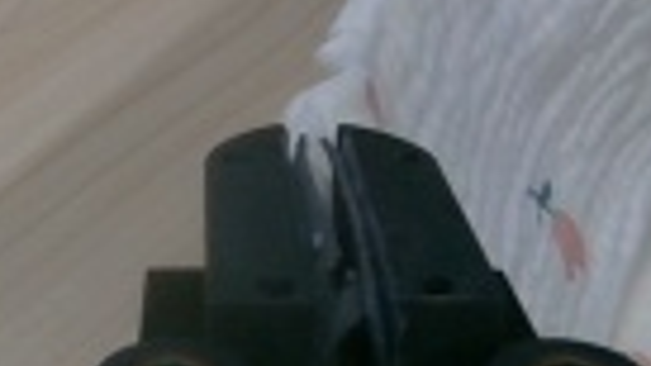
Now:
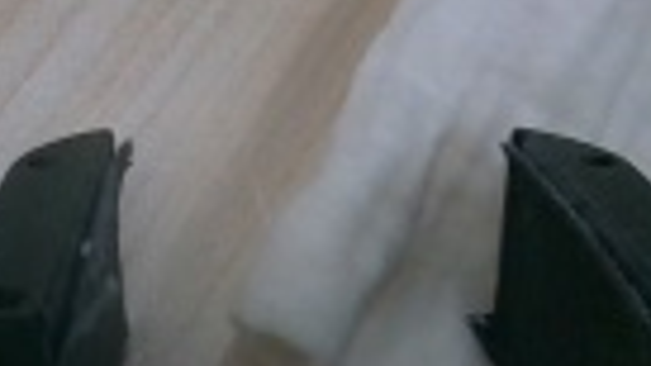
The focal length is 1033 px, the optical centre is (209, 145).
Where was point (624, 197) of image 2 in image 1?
on the gripper
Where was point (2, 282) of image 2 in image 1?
on the gripper
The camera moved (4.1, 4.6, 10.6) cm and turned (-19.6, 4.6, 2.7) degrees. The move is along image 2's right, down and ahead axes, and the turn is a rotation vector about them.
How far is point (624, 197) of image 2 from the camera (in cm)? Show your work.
Same point in image 1: it moves with the camera, so can't triangulate
Depth ~ 8.3 cm
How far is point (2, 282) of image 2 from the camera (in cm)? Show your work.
Same point in image 1: it moves with the camera, so can't triangulate
Depth ~ 7.4 cm
